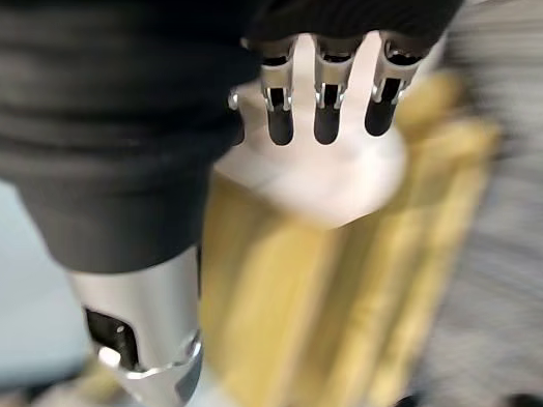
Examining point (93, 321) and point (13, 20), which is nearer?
point (13, 20)

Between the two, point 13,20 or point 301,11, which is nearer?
point 13,20

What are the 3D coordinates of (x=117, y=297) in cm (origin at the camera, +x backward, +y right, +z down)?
(-6.3, -3.0, 1.8)

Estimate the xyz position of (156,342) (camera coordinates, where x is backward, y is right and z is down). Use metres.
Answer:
(-0.072, -0.025, 0.031)

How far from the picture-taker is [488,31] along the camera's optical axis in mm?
607

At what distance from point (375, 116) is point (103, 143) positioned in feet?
0.467

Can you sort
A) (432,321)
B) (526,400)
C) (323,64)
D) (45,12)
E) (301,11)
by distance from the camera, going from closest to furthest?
(45,12) → (301,11) → (323,64) → (526,400) → (432,321)

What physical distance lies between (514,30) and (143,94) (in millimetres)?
752

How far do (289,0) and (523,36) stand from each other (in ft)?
2.346

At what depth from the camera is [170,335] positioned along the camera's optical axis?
7.2 cm

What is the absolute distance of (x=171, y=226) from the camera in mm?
61

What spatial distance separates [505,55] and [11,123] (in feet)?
2.453

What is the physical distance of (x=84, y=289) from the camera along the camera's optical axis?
6.4cm

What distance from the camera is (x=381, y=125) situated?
0.553 feet

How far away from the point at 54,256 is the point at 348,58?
13.9 cm

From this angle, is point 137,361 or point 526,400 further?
point 526,400

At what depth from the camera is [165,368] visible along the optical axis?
0.250 feet

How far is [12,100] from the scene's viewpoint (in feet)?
0.151

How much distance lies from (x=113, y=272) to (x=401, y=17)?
0.250 ft

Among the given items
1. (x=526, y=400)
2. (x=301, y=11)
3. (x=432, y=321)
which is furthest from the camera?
(x=432, y=321)

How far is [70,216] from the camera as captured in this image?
5.5cm

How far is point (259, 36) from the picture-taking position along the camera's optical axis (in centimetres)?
6.6

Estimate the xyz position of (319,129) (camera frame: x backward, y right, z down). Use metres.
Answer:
(-0.179, 0.026, -0.041)
